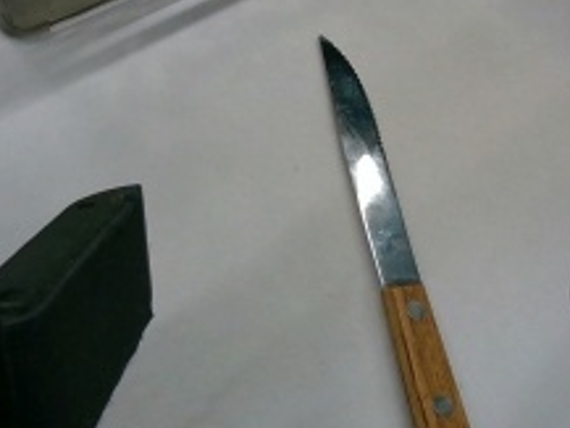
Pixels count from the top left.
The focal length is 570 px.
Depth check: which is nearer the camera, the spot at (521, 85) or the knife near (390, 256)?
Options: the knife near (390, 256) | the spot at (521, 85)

the knife near (390, 256)

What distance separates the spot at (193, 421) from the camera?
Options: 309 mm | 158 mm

158 mm

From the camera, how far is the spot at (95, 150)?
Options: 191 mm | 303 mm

191 mm

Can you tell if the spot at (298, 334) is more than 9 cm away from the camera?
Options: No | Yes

Yes

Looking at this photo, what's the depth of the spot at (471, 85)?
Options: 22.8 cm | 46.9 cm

22.8 cm

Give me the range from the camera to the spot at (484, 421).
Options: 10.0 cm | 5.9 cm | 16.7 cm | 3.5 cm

16.7 cm

